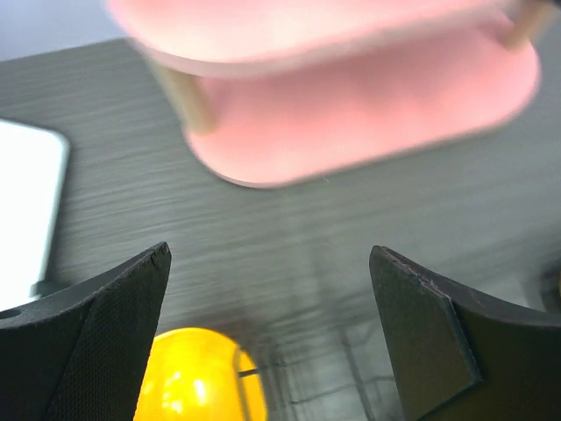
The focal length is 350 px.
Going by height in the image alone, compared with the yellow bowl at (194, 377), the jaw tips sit higher.
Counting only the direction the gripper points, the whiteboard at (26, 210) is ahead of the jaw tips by 143 mm.
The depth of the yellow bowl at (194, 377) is 308 mm.
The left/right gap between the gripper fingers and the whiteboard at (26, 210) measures 254 mm to the left.
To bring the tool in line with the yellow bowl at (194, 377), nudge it left.
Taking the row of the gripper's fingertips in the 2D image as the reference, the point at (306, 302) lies below it.
